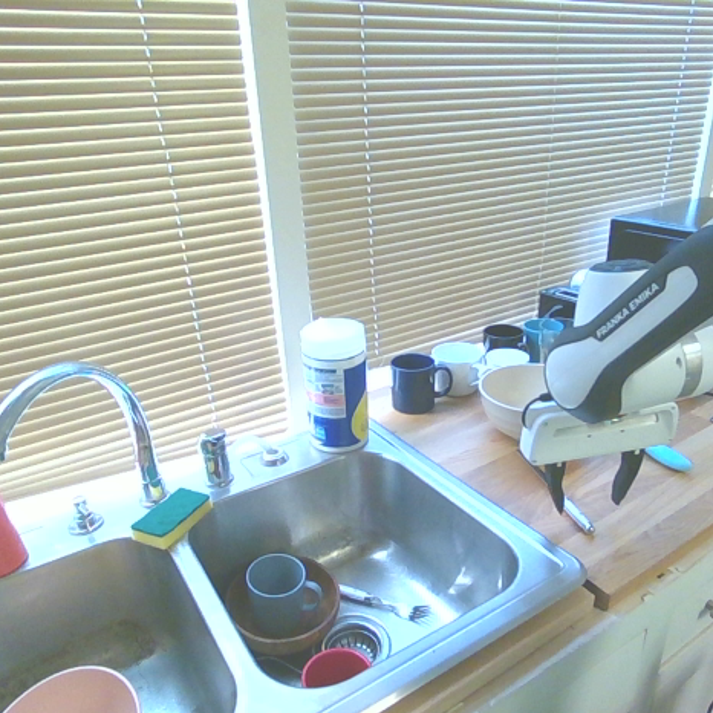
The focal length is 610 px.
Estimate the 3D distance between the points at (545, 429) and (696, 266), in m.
0.326
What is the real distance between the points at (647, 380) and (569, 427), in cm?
18.5
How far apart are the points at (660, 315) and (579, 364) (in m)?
0.101
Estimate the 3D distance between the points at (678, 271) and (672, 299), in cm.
2.2
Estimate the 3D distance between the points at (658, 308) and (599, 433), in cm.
30.2
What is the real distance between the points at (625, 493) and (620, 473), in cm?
2.9
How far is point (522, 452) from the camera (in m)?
0.777
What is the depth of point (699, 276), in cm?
46.1
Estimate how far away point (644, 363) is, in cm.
52.9
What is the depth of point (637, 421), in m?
0.765
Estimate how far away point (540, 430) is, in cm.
74.9
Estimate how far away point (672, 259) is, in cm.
48.3
